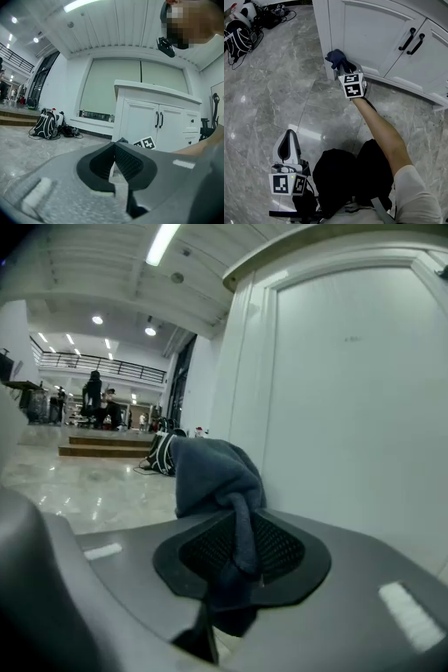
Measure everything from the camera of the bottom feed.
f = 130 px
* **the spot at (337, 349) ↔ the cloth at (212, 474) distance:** 6 inches.
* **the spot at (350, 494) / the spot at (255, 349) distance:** 7 inches.
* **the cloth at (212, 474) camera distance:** 4 inches.
